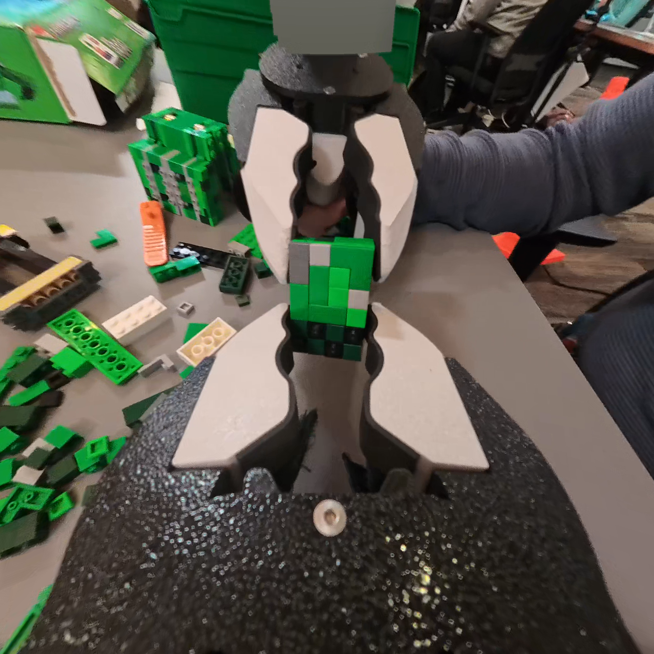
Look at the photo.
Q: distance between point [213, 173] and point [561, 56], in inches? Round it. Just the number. 118
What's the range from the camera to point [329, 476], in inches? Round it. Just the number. 6
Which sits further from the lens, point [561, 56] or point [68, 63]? point [561, 56]
